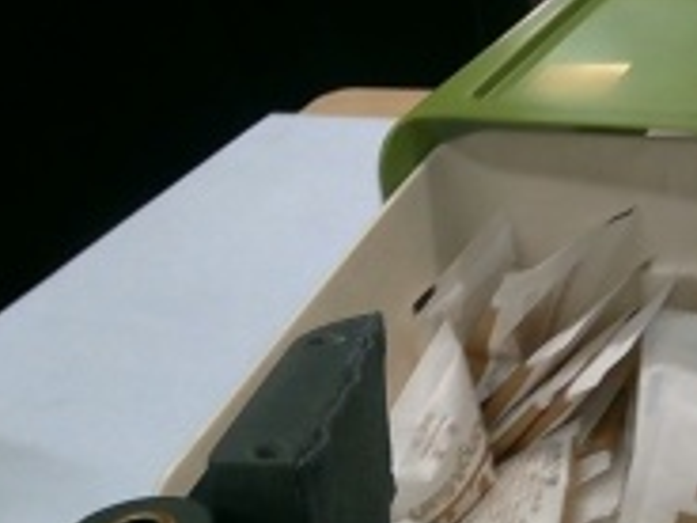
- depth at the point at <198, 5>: 1.131 m
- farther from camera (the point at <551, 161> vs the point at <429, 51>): the point at <429, 51>
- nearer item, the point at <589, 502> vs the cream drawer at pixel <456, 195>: the point at <589, 502>
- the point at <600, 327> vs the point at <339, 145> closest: the point at <600, 327>
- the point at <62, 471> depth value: 0.346 m
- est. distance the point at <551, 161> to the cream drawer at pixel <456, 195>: 0.027 m
